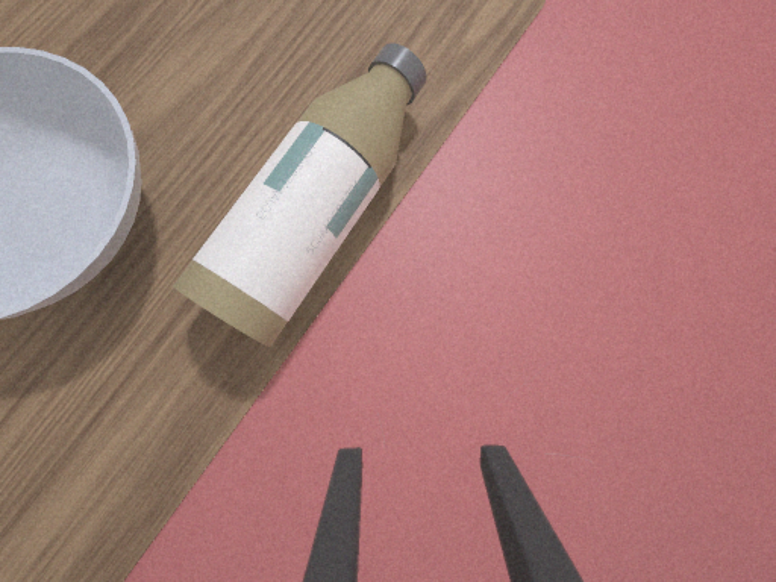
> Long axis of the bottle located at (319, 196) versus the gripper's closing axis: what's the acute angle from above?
57°
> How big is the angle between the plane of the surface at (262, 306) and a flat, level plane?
46°
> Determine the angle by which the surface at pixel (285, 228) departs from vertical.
71°
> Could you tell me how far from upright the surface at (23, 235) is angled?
90°
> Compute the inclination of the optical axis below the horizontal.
77°
